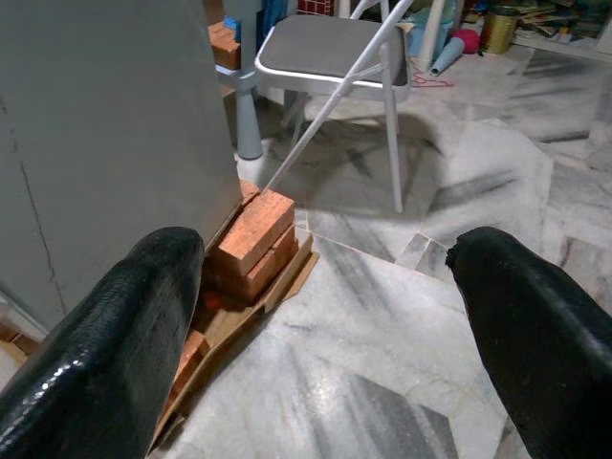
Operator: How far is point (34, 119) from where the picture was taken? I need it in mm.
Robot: 403
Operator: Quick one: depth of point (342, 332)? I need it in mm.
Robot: 894
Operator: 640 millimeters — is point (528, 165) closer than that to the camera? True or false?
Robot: false
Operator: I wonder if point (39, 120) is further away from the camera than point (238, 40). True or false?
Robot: false
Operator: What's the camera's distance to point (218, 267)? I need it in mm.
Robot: 865
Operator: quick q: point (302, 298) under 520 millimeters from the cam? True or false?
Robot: false
